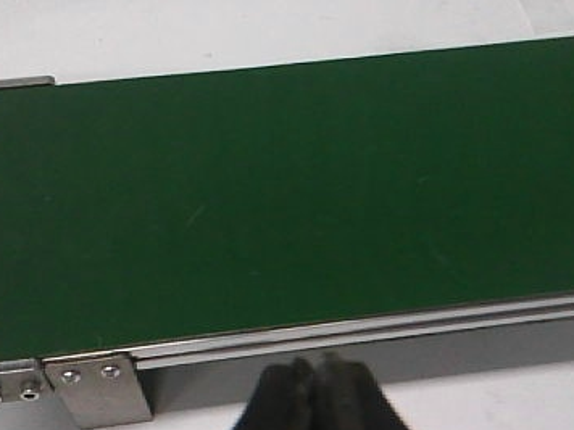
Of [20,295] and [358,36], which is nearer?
[20,295]

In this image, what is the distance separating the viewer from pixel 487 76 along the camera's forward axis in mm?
398

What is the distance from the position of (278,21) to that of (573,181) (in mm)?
243

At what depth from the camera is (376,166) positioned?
0.367m

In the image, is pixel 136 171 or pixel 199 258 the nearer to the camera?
pixel 199 258

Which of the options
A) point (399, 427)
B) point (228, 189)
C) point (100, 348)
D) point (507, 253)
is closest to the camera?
point (399, 427)

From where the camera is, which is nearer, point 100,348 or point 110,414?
point 100,348

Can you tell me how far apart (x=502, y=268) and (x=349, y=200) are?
2.89 inches

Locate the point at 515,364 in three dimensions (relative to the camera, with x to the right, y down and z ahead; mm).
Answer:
(112, 74, 383)

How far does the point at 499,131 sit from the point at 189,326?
174 mm

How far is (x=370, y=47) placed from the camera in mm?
512

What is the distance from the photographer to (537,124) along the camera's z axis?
0.379m

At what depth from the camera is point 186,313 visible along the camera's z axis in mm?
325

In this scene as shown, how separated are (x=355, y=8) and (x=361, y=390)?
0.457 meters

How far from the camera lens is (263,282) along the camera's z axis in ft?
1.090

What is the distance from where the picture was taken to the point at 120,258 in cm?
34.1

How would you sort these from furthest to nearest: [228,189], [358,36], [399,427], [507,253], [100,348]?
[358,36] → [228,189] → [507,253] → [100,348] → [399,427]

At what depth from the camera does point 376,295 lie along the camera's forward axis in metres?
0.327

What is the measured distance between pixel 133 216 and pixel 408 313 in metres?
0.129

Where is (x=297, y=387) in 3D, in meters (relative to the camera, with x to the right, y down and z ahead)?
(0.001, 0.024, 0.110)

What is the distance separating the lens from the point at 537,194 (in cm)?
35.5

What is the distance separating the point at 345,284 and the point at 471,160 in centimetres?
9.0

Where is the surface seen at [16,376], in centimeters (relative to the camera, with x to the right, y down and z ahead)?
(-10.5, 6.3, 31.2)
